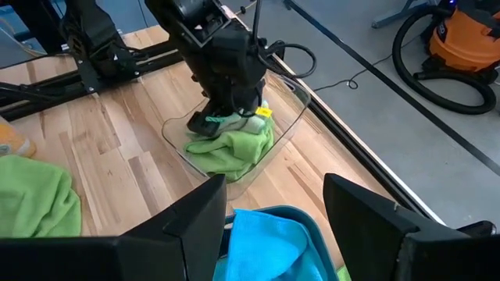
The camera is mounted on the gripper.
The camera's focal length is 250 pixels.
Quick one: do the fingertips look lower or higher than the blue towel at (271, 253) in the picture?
Higher.
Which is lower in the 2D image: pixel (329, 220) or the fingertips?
Pixel (329, 220).
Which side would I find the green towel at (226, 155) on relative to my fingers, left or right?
Left.
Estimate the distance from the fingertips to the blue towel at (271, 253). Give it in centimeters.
Approx. 24.9 centimeters.
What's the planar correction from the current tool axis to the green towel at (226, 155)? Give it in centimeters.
Left by 6.2 centimeters / down by 13.2 centimeters.
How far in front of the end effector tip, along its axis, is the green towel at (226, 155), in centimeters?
Approx. 32.5 centimeters.
